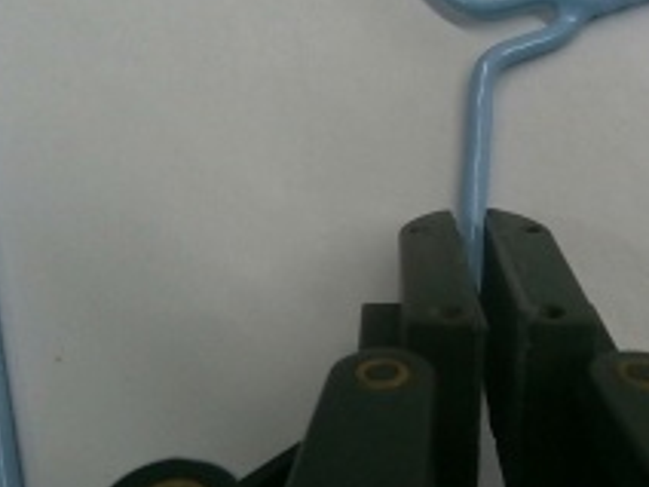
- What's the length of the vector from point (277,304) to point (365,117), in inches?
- 1.5 in.
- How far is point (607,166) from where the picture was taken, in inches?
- 4.3 in.
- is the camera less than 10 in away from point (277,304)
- Yep.
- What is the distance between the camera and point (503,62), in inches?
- 4.6 in.
